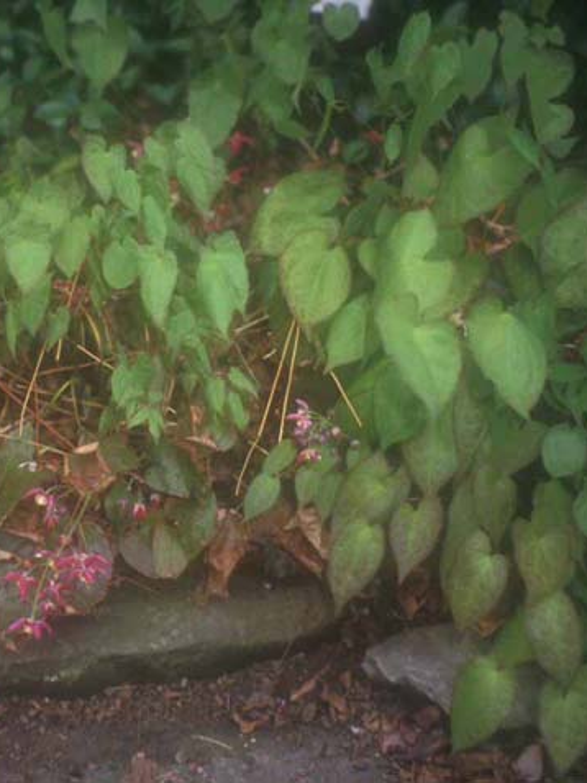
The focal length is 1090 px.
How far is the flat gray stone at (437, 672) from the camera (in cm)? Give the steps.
Edge pixels: (375, 644), (535, 720)
Actual size ≈ 34.9 cm
Apparent size = √((535 - 375)² + (720 - 644)²) = 177 px
Depth = focal length × actual size / apparent size = 1090 × 34.9 / 177 = 214.9 cm
